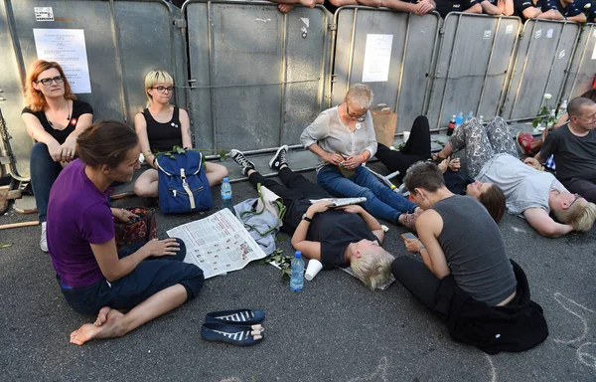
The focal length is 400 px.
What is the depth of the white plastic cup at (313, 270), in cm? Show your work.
Edge pixels: (319, 261), (305, 278)
Physical span ≈ 18.0 cm
Apparent span = sqrt((319 - 305)^2 + (278 - 261)^2) = 22 px
Distance = focal length * physical span / apparent span = 400 * 18.0 / 22 = 327.3 cm
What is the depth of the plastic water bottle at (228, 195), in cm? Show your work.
Edge pixels: (227, 177), (231, 211)
Physical span ≈ 35.4 cm
Apparent span = sqrt((231 - 227)^2 + (211 - 177)^2) = 34 px
Distance = focal length * physical span / apparent span = 400 * 35.4 / 34 = 416.5 cm
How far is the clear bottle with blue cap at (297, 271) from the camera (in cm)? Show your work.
Edge pixels: (297, 250), (296, 291)
Physical span ≈ 31.4 cm
Apparent span = sqrt((297 - 296)^2 + (291 - 250)^2) = 41 px
Distance = focal length * physical span / apparent span = 400 * 31.4 / 41 = 306.3 cm
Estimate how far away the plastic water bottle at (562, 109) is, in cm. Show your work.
Edge pixels: (563, 100), (558, 119)
Physical span ≈ 39.0 cm
Apparent span = sqrt((563 - 558)^2 + (119 - 100)^2) = 20 px
Distance = focal length * physical span / apparent span = 400 * 39.0 / 20 = 780.0 cm
